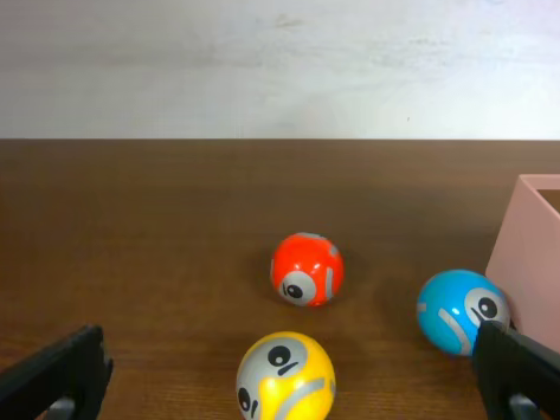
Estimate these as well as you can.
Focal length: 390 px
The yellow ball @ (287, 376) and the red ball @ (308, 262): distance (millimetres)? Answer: Roughly 102 millimetres in a straight line.
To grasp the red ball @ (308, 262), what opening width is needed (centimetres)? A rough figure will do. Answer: That'd be about 6 centimetres.
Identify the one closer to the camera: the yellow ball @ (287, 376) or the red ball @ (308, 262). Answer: Looks like the yellow ball.
